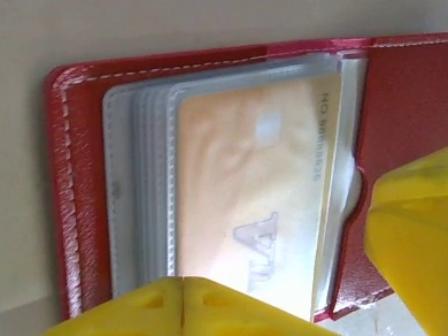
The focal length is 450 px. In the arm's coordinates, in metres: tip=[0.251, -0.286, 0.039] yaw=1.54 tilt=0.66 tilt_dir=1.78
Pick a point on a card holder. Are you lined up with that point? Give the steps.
Card holder: at (67, 203)
Spot straight below the gripper: (157, 278)
Error right in the picture ≈ -0.017 m
Error up in the picture ≈ 0.020 m
Picture right, in the arm's axes = (cos(yaw), sin(yaw)) = (cos(1.54), sin(1.54)) = (0.031, 1.000)
Picture up, in the arm's axes = (-sin(yaw), cos(yaw)) = (-1.000, 0.031)
Move = error right · picture right + error up · picture up = -0.017 · (0.031, 1.000) + 0.020 · (-1.000, 0.031) = (-0.021, -0.016) m
Goal = tip + move = (0.251, -0.286) + (-0.021, -0.016) = (0.230, -0.302) m
Length of the move = √((-0.021)² + (-0.016)²) = 0.026 m
Lined up (within 0.02 m)? 0.026 ≥ 0.02, so no
